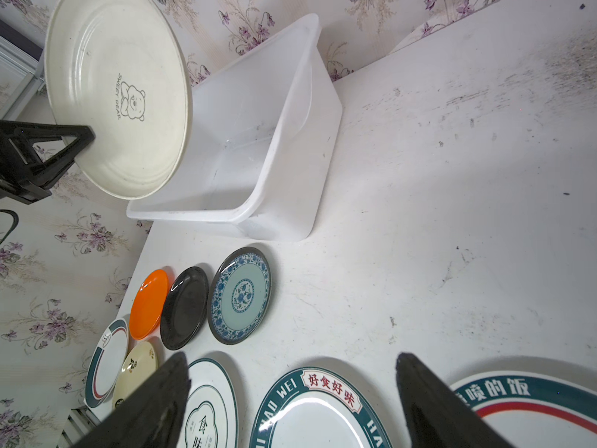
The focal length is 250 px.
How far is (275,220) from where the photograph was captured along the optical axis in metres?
0.332

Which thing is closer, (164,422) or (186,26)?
(164,422)

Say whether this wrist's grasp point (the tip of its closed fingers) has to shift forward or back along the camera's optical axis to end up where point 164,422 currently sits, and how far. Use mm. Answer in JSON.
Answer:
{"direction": "back", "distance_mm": 18}

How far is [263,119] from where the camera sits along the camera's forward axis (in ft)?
1.909

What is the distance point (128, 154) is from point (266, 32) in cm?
39.5

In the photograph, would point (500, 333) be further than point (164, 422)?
Yes

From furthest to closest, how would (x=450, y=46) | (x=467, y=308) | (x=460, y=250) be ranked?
(x=450, y=46) > (x=460, y=250) > (x=467, y=308)

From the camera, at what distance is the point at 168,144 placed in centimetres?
27.8

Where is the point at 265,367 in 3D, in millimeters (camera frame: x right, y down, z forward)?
(-48, 191, 358)

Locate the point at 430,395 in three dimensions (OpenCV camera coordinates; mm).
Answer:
(37, 45, 73)

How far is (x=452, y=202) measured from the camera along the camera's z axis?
0.991ft

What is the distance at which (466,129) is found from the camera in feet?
1.074

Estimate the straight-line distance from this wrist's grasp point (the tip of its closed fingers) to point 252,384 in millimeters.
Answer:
317

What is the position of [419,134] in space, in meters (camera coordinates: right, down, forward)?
(0.170, -0.118, 0.361)

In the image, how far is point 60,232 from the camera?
65.3 centimetres

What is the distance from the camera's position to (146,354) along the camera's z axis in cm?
51.4

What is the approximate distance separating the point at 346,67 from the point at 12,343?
0.965 m

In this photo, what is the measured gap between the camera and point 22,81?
598 millimetres

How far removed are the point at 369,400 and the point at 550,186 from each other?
0.889ft

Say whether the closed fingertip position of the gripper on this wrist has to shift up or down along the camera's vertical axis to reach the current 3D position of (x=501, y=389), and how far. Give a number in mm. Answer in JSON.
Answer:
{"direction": "down", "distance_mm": 78}

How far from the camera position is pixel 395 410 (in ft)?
0.840

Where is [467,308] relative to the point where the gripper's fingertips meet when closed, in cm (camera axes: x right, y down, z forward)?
(16.9, 2.7, 16.1)

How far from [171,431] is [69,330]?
32.96 inches

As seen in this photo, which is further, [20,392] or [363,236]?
[20,392]

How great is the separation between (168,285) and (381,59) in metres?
0.620

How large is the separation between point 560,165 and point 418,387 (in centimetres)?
30.2

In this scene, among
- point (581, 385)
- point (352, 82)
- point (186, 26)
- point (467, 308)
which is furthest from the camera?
point (186, 26)
